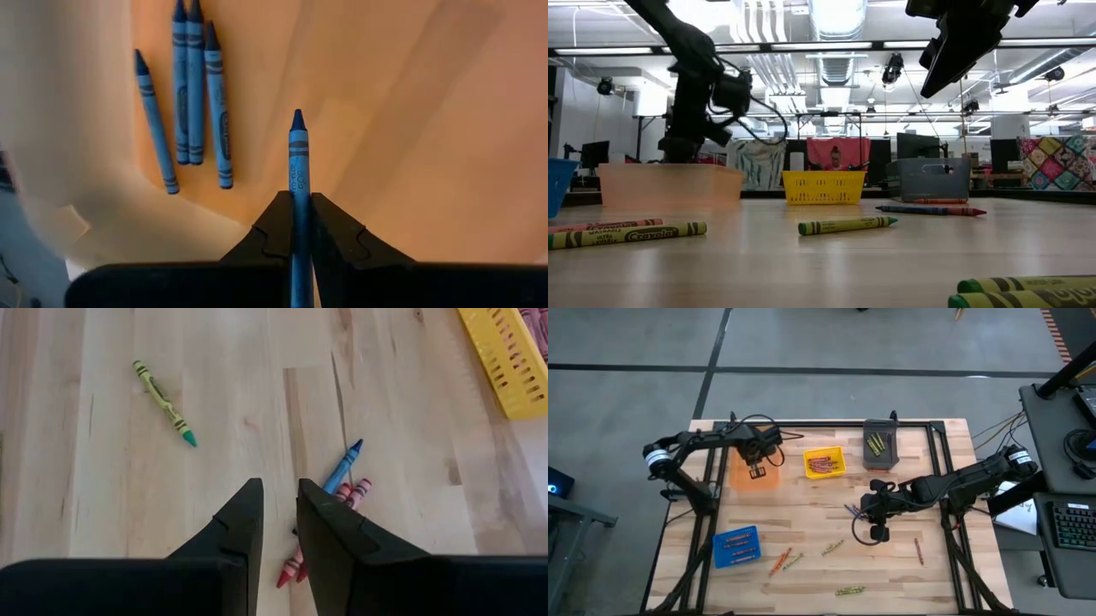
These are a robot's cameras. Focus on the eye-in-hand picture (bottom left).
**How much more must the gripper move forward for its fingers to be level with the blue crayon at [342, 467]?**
0.121 metres

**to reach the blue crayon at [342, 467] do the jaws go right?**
Yes

